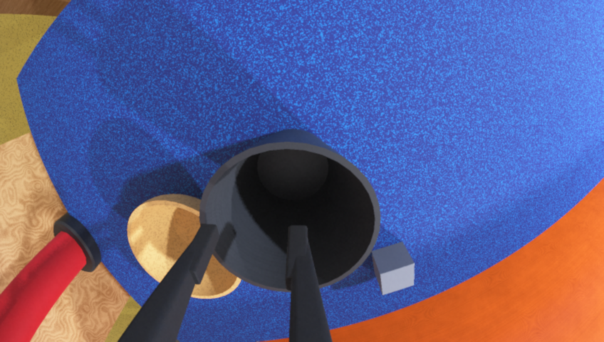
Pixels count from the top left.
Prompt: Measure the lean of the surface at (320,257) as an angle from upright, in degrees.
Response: 9 deg.

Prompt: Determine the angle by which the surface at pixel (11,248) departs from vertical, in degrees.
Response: 0 deg.

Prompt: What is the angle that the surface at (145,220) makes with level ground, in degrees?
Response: 64 deg.

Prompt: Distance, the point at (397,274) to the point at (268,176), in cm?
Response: 15 cm.

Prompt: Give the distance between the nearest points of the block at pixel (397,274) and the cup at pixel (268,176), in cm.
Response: 8 cm.

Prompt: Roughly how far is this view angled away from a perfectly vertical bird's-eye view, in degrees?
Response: 22 deg.

